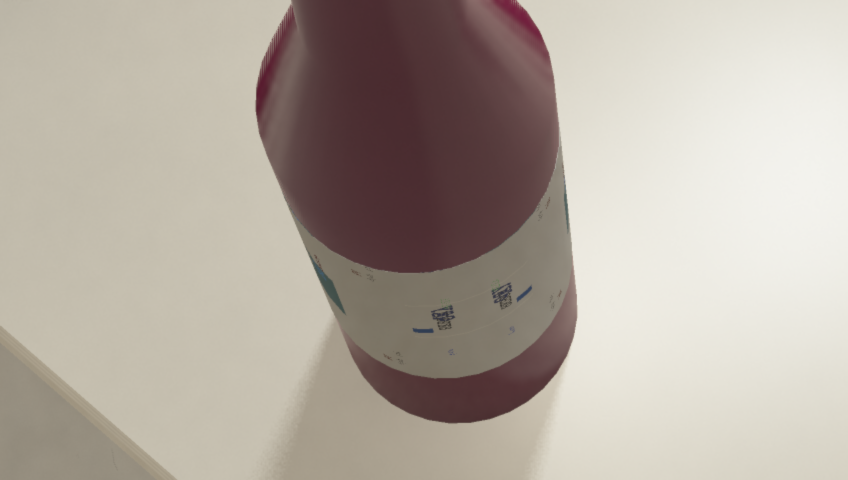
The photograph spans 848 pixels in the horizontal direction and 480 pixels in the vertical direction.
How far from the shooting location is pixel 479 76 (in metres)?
0.429

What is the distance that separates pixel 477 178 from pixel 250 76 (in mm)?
186

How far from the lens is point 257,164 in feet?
1.998

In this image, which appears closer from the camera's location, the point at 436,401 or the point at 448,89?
the point at 448,89

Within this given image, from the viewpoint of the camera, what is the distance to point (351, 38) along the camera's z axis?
15.82 inches

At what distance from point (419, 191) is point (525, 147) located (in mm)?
24

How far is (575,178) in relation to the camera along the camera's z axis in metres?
0.599

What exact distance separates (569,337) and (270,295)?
7.9 cm

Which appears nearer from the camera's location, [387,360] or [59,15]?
[387,360]

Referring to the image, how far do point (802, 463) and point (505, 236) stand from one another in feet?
0.444

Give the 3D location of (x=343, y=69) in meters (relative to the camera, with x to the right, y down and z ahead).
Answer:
(-0.014, -0.031, 0.415)

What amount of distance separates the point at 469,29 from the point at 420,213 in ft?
0.137

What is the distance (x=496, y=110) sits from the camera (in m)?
0.437

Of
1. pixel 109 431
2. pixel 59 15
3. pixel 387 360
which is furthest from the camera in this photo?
pixel 59 15

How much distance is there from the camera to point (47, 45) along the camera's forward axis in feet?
2.057

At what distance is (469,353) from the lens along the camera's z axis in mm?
526

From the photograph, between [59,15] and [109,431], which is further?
[59,15]

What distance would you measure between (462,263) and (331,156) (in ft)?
0.153

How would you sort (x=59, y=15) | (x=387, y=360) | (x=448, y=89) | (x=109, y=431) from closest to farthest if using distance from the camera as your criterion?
(x=448, y=89)
(x=387, y=360)
(x=109, y=431)
(x=59, y=15)

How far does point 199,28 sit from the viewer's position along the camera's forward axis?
62.4 centimetres

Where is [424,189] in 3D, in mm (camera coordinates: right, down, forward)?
(0, -10, 441)

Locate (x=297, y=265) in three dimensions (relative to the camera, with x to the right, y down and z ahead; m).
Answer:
(-0.033, 0.007, 0.598)

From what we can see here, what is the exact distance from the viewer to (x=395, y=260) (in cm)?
46.5
